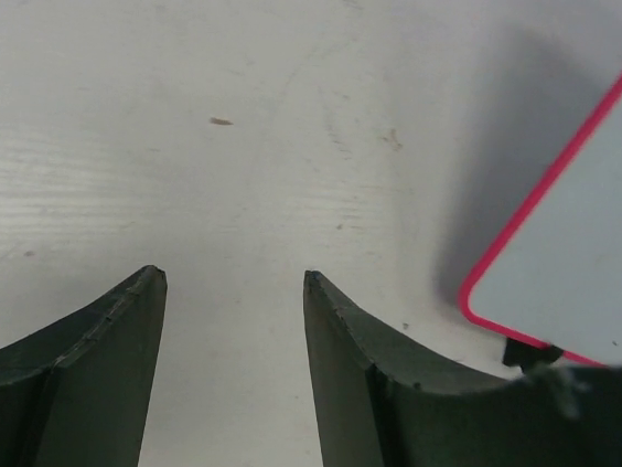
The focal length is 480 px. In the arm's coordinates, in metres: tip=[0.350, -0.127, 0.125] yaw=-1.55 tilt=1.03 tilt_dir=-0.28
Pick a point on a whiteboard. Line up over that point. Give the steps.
Whiteboard: at (592, 279)
Going straight down, the gripper lands at: (144, 270)
Offset right in the picture: about 0.291 m
Offset up in the picture: about -0.007 m
Picture right, in the arm's axes = (cos(yaw), sin(yaw)) = (cos(-1.55), sin(-1.55)) = (0.021, -1.000)
Picture up, in the arm's axes = (-sin(yaw), cos(yaw)) = (1.000, 0.021)
Move = offset right * picture right + offset up * picture up = 0.291 * (0.021, -1.000) + (-0.007) * (1.000, 0.021) = (-0.001, -0.291) m
Goal = tip + move = (0.350, -0.127) + (-0.001, -0.291) = (0.349, -0.418) m
Length of the move = sqrt((-0.001)^2 + (-0.291)^2) = 0.291 m
Lined up before moving (within 0.02 m)? 0.291 >= 0.02, so no
